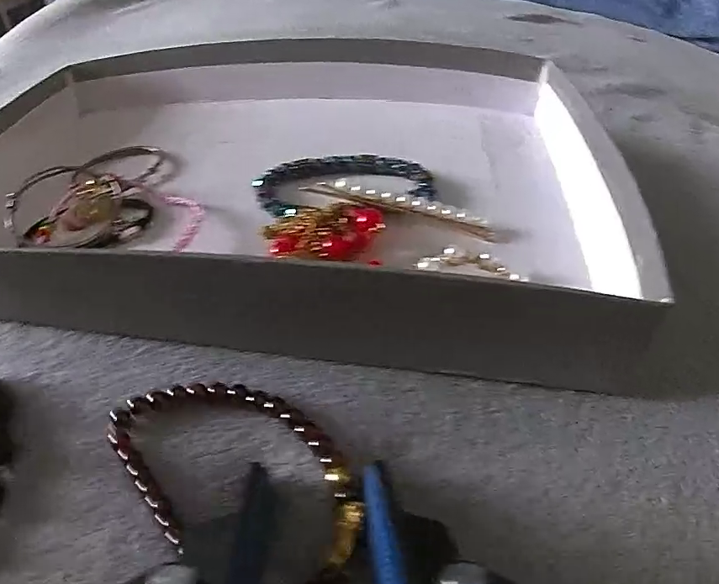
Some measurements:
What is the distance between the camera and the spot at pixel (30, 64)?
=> 406 mm
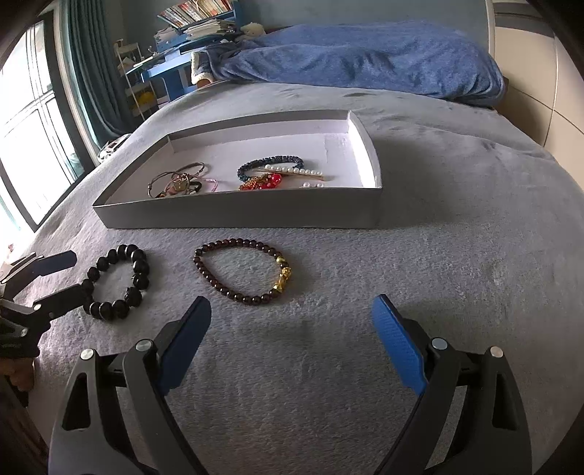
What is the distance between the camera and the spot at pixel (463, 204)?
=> 167 mm
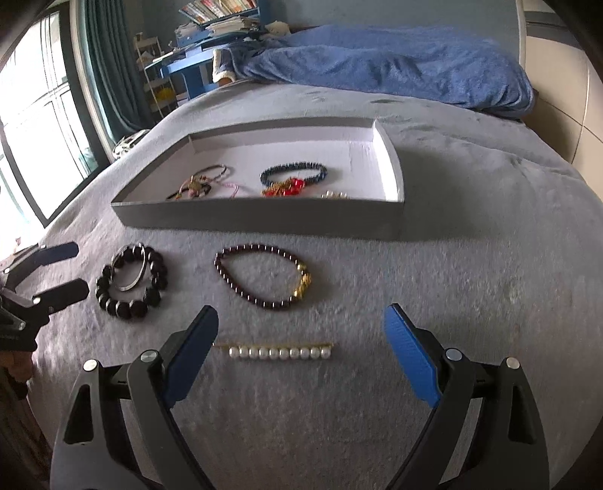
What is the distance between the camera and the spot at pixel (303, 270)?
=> 152 mm
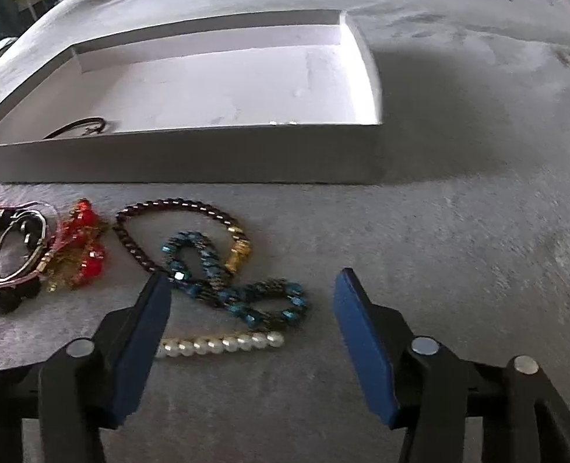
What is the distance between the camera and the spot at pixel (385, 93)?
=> 244 mm
